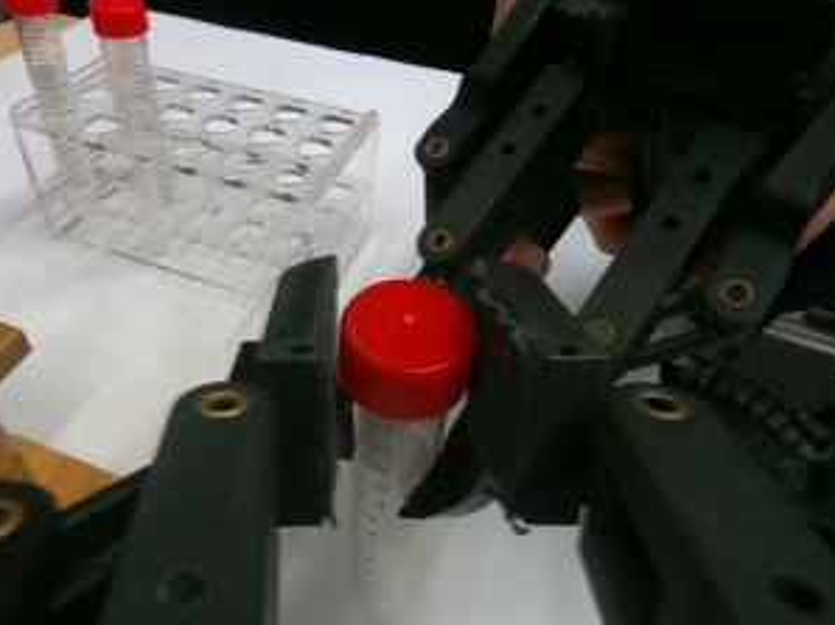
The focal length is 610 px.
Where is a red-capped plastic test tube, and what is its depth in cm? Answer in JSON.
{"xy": [119, 9], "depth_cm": 23.1}
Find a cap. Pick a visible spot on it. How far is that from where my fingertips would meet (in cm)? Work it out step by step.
Where the fingertips would meet: at (399, 329), depth ~ 11.4 cm
Cap: at (407, 329), depth ~ 8.9 cm
Ahead = object depth - fingertip depth = 8.9 - 11.4 = -2.5 cm
Right of the fingertips ~ -0.1 cm
Down from the fingertips ~ -0.2 cm
Distance = sqrt(ahead**2 + right**2 + down**2) = sqrt((-2.5)**2 + (-0.1)**2 + (-0.2)**2) = 2.5 cm
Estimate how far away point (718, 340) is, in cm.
10.2
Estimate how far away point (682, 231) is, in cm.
10.7
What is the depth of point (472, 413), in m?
0.094
